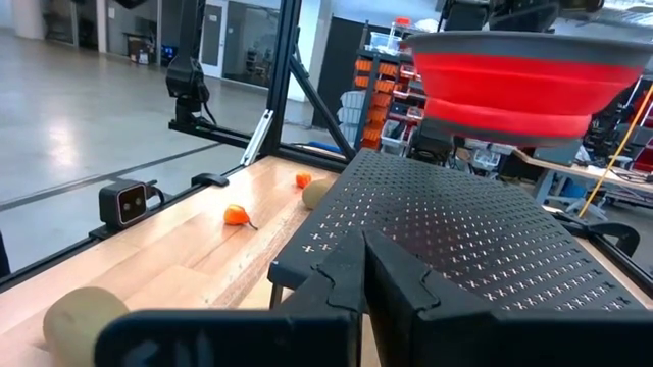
Compute the norm of the vector from the point at column 310, row 278 to the point at column 250, row 170. I need it in cm. No need to be exact. Use a full sentence. -> The direct distance between the point at column 310, row 278 and the point at column 250, row 170 works out to 86 cm.
Quick one: depth of the point at column 454, row 177? I need it in cm. No need to be exact. Use a full sentence. -> The distance from the camera to the point at column 454, row 177 is 42 cm.
How far off is the point at column 165, row 203 from whoever took this picture? I need it in cm. No need to be exact. Use a full sentence. -> The distance from the camera to the point at column 165, row 203 comes out to 60 cm.
Determine the distance from the point at column 375, row 319 to the point at column 212, row 182. I need it in cm. No need to be exact. Use a full sentence. -> In the real scene, the point at column 375, row 319 and the point at column 212, row 182 are separated by 72 cm, point to point.
How far is the point at column 165, row 203 located from the point at column 454, row 177? I need it in cm. No need to be exact. Use a full sentence. -> Taking depth into account, the point at column 165, row 203 and the point at column 454, row 177 are 51 cm apart.
Along the viewing direction, how far away is the point at column 250, row 170? I need it in cm. No need to be exact. Use a full sentence. -> In camera coordinates, the point at column 250, row 170 has a depth of 89 cm.
